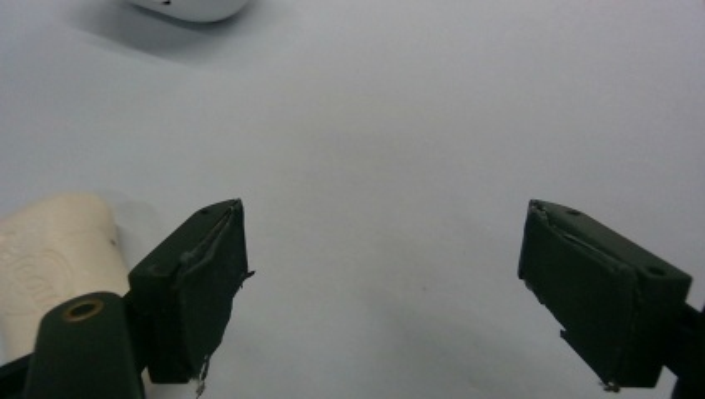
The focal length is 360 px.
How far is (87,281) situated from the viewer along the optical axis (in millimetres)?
120

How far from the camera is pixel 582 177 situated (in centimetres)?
18.0

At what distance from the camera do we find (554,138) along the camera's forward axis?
194 millimetres

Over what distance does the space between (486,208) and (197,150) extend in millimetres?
151

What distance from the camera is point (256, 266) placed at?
0.16 meters

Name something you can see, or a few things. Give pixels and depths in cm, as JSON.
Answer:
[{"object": "soap", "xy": [49, 256], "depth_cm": 12.4}]

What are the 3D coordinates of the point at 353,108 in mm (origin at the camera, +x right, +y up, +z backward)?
(1, 52, -208)

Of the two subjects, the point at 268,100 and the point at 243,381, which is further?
the point at 268,100

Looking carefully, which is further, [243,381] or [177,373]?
[243,381]

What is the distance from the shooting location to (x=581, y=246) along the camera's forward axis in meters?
0.07

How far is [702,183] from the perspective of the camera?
176 millimetres

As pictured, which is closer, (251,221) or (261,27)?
(251,221)

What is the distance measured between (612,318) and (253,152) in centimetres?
16.7

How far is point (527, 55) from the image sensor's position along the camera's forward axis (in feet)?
0.77

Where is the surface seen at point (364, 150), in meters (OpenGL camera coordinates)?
(0.007, 0.026, -0.191)

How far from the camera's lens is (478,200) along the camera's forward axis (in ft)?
0.57

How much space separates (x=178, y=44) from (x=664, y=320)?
0.909 ft

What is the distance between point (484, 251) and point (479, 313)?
0.091 feet
